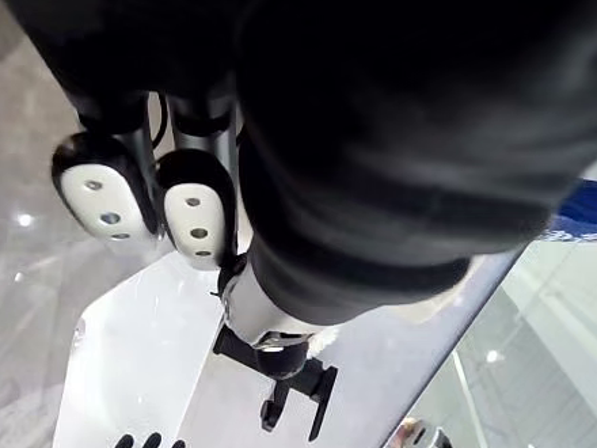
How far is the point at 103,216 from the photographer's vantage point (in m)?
0.101

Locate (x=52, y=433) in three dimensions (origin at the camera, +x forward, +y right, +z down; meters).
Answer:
(0.168, -0.111, 0.094)

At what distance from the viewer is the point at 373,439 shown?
625mm

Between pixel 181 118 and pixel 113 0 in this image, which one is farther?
pixel 181 118

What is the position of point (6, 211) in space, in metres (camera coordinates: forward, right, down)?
(0.114, -0.084, -0.004)

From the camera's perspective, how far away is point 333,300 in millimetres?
81

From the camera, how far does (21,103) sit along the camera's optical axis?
0.109 m

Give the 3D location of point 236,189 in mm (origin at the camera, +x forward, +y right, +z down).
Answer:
(108, -16, -9)

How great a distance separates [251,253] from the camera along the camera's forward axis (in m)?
0.092

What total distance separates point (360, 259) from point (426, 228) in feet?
0.042

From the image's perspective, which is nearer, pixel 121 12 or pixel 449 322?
pixel 121 12

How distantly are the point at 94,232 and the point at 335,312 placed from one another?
6.7 cm

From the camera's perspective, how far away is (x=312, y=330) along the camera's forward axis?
104 mm

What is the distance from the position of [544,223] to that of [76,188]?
9.1 centimetres

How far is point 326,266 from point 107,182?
0.054 metres

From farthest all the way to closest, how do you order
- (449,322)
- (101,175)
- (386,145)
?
1. (449,322)
2. (101,175)
3. (386,145)

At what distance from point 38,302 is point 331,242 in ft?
0.410

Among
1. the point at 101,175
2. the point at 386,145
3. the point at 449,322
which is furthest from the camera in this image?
the point at 449,322

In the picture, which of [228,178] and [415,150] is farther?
[228,178]

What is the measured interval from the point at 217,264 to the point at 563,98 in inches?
3.59

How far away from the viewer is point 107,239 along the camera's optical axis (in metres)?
0.109

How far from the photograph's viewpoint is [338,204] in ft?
0.198

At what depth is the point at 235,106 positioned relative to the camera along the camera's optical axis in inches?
3.77
